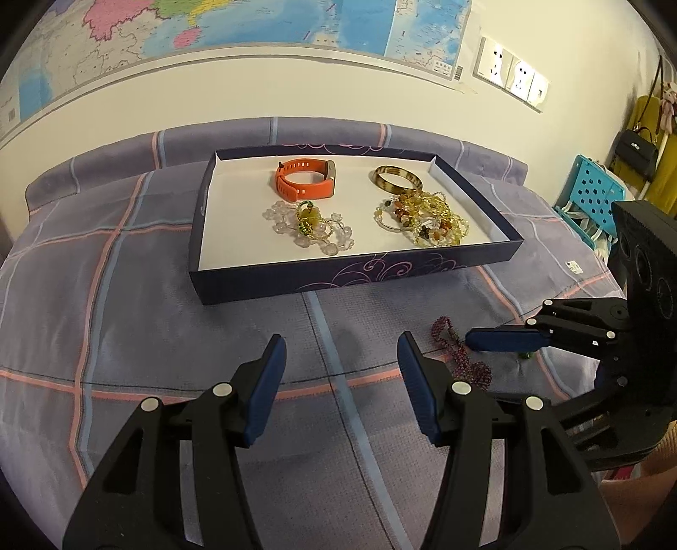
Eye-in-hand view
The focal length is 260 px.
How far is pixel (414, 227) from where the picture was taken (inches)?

It's roughly 9.2 inches from the lens.

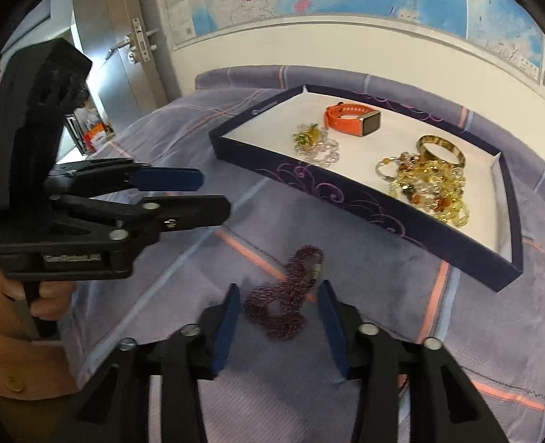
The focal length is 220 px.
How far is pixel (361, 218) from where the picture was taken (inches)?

It's roughly 6.1 inches from the lens.

